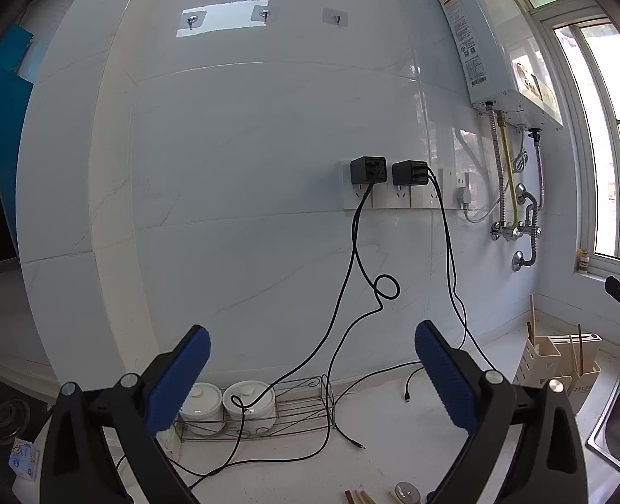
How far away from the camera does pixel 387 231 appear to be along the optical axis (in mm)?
477

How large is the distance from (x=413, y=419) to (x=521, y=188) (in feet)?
2.27

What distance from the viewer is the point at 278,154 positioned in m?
0.41

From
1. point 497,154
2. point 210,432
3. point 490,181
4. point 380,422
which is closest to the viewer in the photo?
point 210,432

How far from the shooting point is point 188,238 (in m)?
0.40

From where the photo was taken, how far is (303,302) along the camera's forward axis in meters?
0.47

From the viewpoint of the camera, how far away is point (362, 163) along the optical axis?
0.38 meters

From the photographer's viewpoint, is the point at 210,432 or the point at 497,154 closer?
the point at 210,432

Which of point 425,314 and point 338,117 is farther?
point 425,314

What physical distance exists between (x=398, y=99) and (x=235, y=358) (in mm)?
622

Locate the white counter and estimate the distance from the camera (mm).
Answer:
[400,417], 410 mm

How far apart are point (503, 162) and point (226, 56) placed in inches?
27.29

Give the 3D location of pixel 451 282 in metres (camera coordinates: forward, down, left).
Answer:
(0.538, 0.072, -0.339)

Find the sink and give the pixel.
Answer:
[614, 429]

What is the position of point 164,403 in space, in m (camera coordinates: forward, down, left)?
(0.064, 0.050, 0.049)

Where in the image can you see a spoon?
(408, 493)

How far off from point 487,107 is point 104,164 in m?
0.76

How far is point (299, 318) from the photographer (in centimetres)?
47.0

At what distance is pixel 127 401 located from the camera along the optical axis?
0.05 m

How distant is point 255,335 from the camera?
45.8 centimetres
